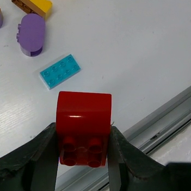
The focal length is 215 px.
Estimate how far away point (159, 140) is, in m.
0.434
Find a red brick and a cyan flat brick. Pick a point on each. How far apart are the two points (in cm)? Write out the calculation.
Red brick: pixel (84, 126), depth ≈ 12.7 cm
Cyan flat brick: pixel (60, 71), depth ≈ 36.1 cm
Offset across the image ≈ 8.5 cm
Depth offset = 36.1 - 12.7 = 23.4 cm
Straight-line distance = √(offset across the image² + depth offset²) = √(8.5² + 23.4²) = 24.9 cm
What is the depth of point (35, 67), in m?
0.370
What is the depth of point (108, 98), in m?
0.129
